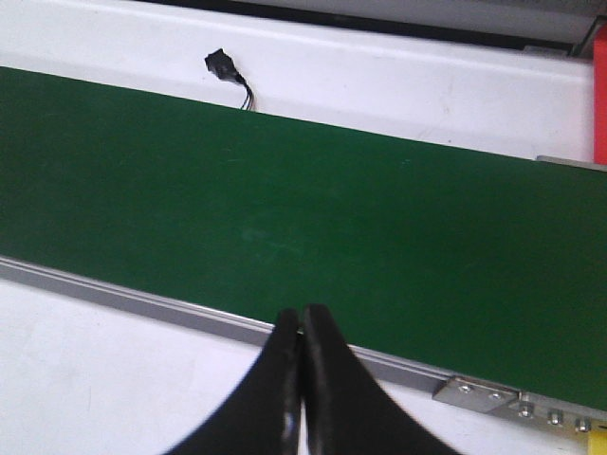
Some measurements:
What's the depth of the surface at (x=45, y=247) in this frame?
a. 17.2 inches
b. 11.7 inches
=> b
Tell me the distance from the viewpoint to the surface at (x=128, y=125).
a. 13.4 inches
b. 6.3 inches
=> a
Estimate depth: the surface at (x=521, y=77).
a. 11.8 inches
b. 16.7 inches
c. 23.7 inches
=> b
